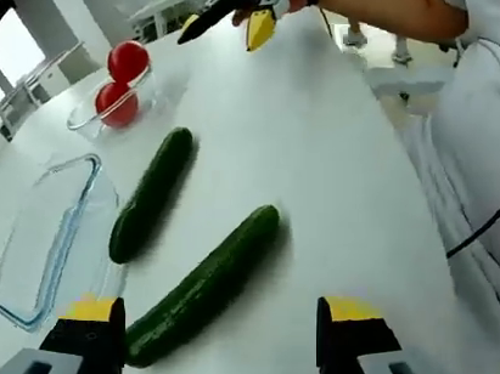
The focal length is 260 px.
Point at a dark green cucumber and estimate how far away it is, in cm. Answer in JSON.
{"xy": [136, 221], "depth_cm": 21.9}
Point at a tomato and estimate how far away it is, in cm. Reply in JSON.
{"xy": [129, 57], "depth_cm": 33.6}
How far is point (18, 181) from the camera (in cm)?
49.4
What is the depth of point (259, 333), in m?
0.146
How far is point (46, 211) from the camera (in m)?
0.295
